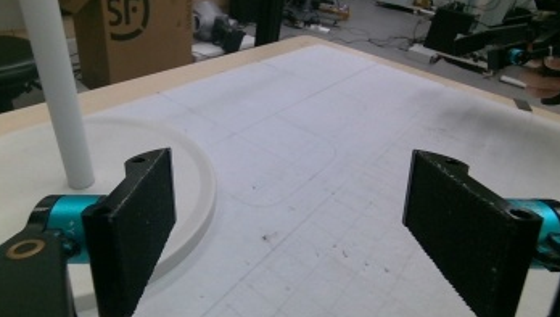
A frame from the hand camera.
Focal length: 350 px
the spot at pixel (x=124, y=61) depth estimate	1605 mm.
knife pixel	Not in frame.
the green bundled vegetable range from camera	Green bundled vegetable not found.
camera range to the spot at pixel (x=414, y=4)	5530 mm.
